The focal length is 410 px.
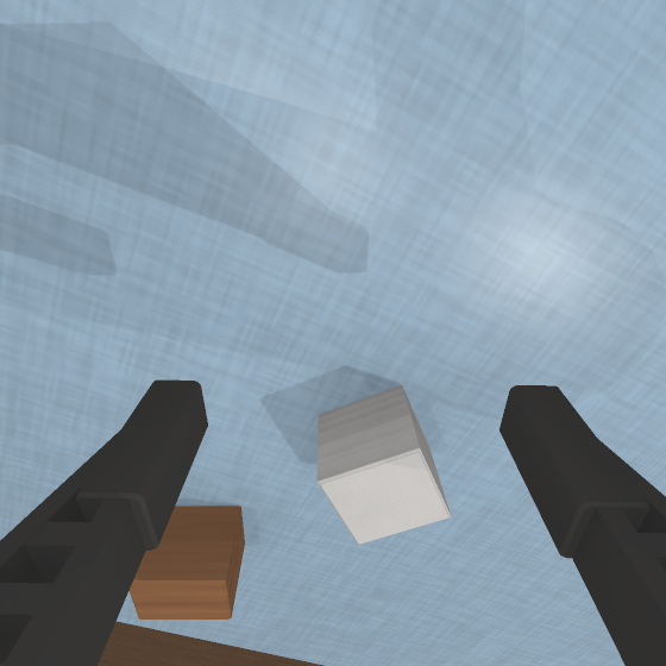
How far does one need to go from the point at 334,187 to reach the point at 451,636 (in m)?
0.256

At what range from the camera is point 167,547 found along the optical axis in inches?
6.39

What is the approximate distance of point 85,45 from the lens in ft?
0.333

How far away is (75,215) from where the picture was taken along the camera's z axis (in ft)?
0.397

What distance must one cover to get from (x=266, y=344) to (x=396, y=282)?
0.049 m

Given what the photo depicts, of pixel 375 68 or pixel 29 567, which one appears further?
pixel 375 68

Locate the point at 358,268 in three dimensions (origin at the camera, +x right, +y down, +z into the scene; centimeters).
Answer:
(0.8, -2.1, 13.0)

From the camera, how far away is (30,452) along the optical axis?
164 millimetres

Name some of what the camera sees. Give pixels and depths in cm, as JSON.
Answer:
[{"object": "block", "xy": [378, 467], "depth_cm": 12.5}]

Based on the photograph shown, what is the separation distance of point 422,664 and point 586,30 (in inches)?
12.40

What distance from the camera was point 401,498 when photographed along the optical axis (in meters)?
0.132

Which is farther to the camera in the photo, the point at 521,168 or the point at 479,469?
the point at 479,469

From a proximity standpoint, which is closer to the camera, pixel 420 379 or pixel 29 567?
pixel 29 567

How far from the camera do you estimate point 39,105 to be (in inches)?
4.23

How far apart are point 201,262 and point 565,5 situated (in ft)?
0.382

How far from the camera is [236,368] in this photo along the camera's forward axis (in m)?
0.147

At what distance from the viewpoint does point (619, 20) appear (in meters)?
0.101

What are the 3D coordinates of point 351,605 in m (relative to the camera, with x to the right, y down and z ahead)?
(0.010, 0.146, 0.220)
